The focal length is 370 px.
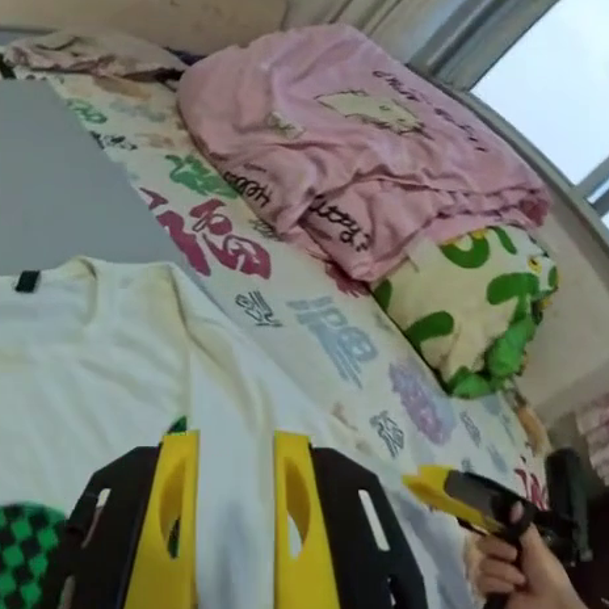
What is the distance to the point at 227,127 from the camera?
0.923 m

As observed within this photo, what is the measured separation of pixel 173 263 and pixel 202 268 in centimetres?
5.6

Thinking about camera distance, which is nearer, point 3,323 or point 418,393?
point 3,323

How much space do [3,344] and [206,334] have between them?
9.25 inches

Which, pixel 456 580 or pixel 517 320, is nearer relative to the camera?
pixel 456 580

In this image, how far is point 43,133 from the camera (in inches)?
24.24

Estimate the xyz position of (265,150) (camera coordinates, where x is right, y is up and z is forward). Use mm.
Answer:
(-77, 360, 849)

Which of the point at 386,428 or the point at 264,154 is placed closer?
the point at 386,428

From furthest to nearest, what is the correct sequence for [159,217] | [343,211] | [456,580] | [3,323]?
[343,211] > [159,217] > [456,580] > [3,323]

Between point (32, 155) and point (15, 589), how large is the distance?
26.52 inches

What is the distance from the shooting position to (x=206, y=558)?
252 mm

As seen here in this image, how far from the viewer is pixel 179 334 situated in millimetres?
420

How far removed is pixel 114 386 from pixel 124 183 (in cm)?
44.4

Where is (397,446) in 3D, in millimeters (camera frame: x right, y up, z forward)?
(152, -214, 550)

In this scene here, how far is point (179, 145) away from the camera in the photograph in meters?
0.893

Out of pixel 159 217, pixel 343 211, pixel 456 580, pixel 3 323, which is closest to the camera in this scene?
pixel 3 323

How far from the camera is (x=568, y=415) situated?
4.203ft

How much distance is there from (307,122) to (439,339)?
23.15 inches

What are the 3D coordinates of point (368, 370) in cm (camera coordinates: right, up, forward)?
(11.3, -11.2, 64.7)

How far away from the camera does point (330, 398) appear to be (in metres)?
0.521

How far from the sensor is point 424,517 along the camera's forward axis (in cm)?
48.1

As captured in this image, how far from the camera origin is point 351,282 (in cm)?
86.9

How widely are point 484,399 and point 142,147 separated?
3.580 ft
